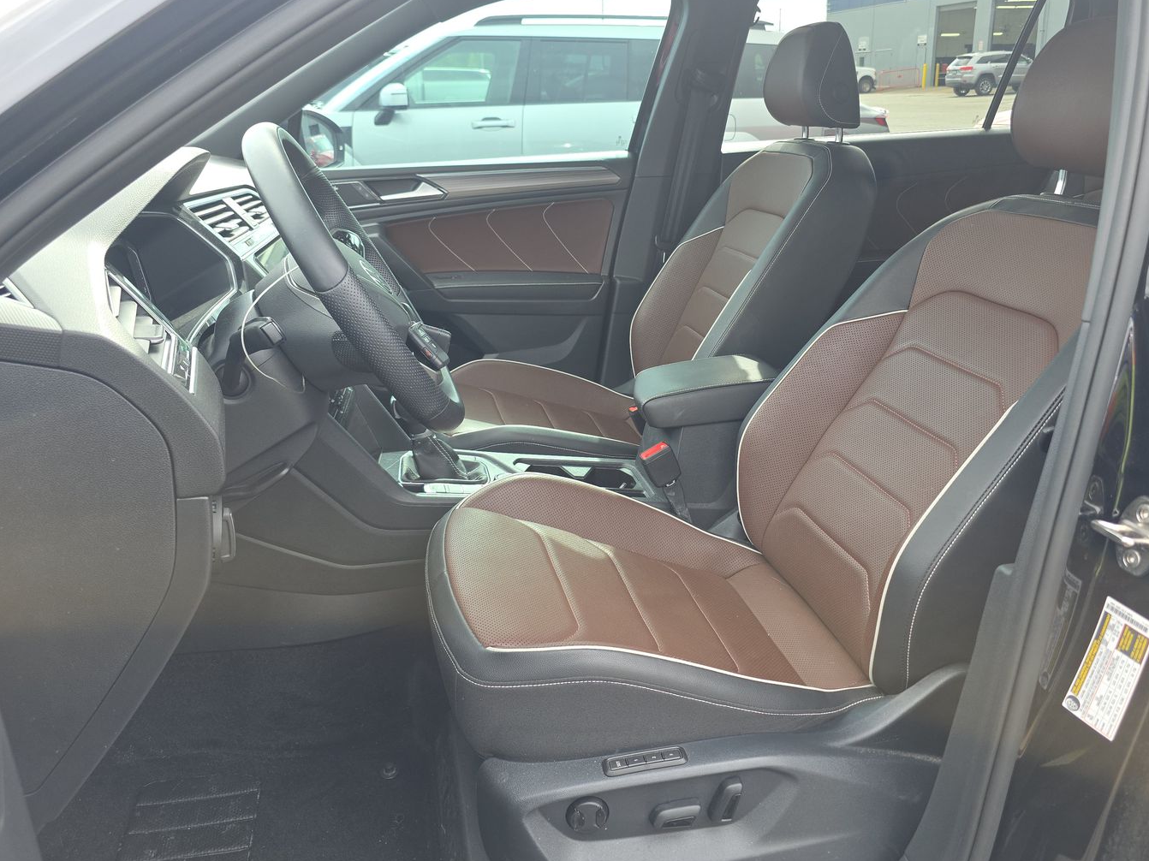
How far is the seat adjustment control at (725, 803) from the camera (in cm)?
91.9
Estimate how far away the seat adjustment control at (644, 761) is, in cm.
89.9
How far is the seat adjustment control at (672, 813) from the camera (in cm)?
90.9
